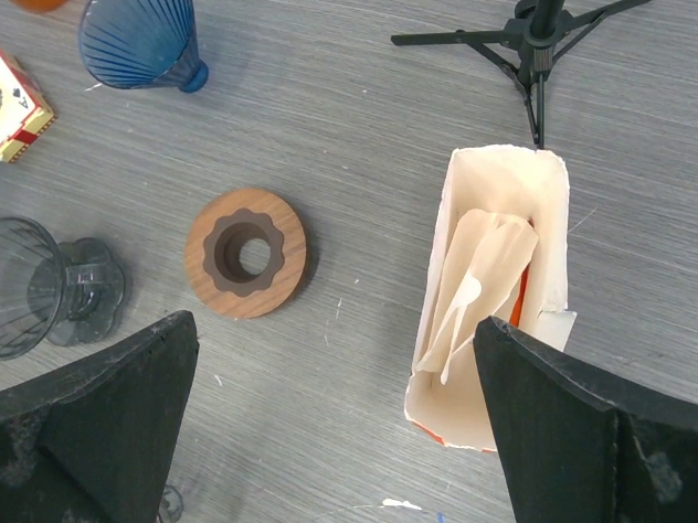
The picture puts the box near (x=545, y=219) at a depth of 22.8 cm.
Relative to the camera, pixel (x=271, y=150) sits at a depth of 39.6 cm.
Measured from the camera, pixel (x=685, y=317) sits behind pixel (x=158, y=372) by 20.0 cm.
When pixel (x=459, y=338) and pixel (x=347, y=141) are compared by camera distance, the farther is pixel (x=347, y=141).
Along the camera's viewing axis, pixel (x=81, y=207) is 42.9 cm out.
